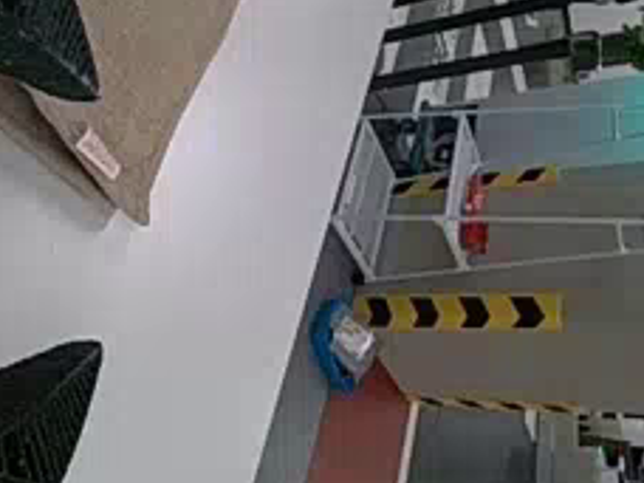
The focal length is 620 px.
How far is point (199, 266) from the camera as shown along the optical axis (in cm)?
41.0

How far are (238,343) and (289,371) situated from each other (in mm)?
1671

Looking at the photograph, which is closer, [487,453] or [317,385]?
[317,385]

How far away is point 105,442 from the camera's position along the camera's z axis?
333 millimetres

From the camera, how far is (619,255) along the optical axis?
211.3 centimetres

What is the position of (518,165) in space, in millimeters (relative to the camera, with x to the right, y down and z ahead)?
(830, -324, 2574)

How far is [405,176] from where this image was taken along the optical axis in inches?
113.66

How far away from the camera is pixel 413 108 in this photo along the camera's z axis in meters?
3.185

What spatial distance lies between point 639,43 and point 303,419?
32.565ft

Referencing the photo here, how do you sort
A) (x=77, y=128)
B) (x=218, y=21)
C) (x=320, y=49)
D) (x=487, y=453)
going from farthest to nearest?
(x=487, y=453), (x=320, y=49), (x=218, y=21), (x=77, y=128)

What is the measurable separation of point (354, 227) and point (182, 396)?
2.000 meters

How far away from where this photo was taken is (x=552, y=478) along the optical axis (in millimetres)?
6142

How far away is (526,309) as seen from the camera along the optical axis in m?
2.167

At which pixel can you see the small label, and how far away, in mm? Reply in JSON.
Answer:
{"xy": [100, 153], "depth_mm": 310}

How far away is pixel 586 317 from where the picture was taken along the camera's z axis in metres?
2.079

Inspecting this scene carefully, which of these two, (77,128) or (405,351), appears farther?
(405,351)

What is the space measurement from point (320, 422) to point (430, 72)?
140.3 centimetres

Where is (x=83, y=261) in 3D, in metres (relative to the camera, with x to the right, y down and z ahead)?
(-0.127, 0.010, 0.326)
